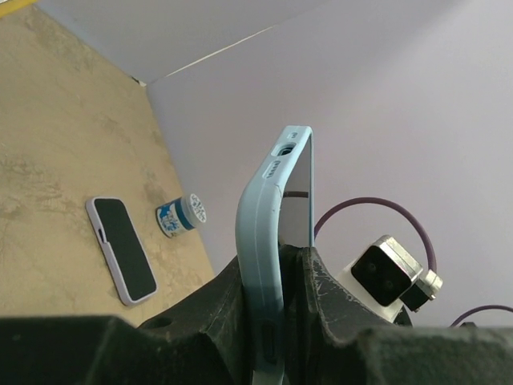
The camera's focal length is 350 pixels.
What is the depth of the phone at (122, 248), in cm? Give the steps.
Actual size ~ 15.0 cm
Edge pixels: (103, 197), (142, 301)
Apparent size = sqrt((142 - 103)**2 + (301 - 197)**2) = 111 px
Depth = focal length * actual size / apparent size = 350 * 15.0 / 111 = 47.3 cm
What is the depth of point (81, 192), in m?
0.447
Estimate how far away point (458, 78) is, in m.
0.795
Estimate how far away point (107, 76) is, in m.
0.660
